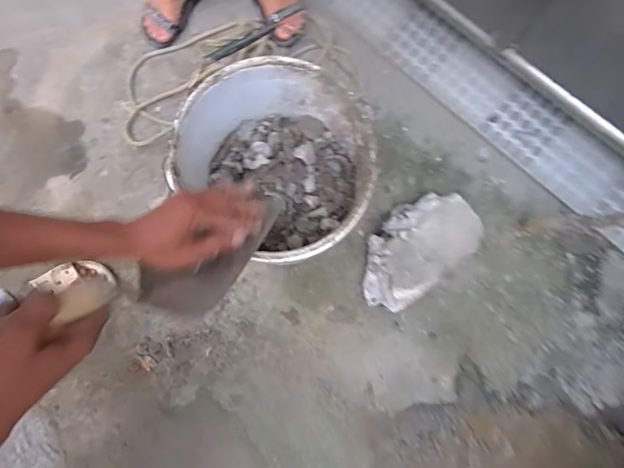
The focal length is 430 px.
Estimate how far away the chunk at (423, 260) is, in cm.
89.1
